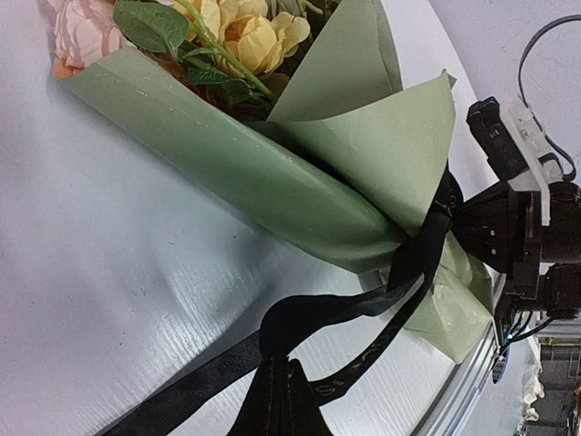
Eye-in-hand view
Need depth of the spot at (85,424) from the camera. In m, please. Maybe 0.113 m.
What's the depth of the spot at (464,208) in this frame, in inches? It's 9.0 in away.
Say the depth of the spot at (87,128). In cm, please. About 13.7 cm from the camera.
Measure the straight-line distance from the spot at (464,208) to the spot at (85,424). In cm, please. Roughly 30.3 cm in a straight line.
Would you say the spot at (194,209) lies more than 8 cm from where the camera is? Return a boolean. true
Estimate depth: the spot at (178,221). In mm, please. It's roughly 161 mm from the lens.
